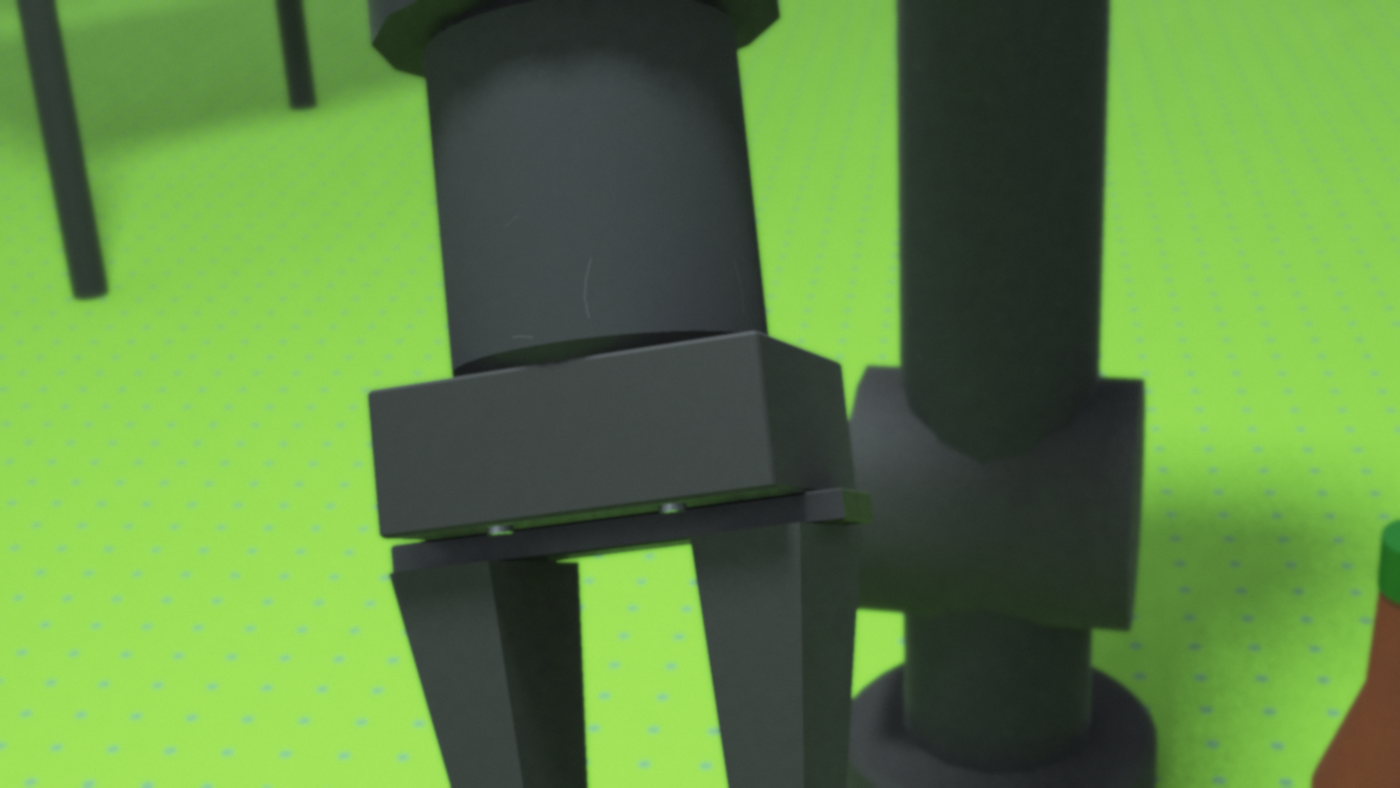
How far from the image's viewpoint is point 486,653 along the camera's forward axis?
0.372 metres

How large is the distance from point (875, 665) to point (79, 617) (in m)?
0.434

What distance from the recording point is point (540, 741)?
1.252 feet

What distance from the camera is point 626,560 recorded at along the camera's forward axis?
111.8 centimetres

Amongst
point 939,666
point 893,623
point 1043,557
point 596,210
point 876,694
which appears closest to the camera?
point 596,210

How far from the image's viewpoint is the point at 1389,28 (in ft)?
6.908

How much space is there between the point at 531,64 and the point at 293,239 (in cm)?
133.7

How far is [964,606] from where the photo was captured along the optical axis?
82.0 centimetres

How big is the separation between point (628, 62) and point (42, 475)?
98.9 cm

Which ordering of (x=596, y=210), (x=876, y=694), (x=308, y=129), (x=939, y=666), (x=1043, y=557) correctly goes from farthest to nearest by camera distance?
(x=308, y=129)
(x=876, y=694)
(x=939, y=666)
(x=1043, y=557)
(x=596, y=210)

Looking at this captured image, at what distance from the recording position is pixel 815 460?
37.4 centimetres

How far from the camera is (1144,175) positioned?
5.568 ft

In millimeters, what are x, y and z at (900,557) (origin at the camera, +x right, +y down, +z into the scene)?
(80, 66, 807)

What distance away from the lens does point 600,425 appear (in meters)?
0.358

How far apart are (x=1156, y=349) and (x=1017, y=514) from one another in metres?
0.596

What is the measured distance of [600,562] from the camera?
1.117 metres

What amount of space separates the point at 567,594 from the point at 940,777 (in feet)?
1.574

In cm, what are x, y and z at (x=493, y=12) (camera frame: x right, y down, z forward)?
(-3.8, -7.0, 37.0)

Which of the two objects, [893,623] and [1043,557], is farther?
[893,623]

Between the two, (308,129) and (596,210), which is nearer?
(596,210)

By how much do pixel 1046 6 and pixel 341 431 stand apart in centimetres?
69.5

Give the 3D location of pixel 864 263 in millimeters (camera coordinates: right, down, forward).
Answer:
(126, -100, 1537)
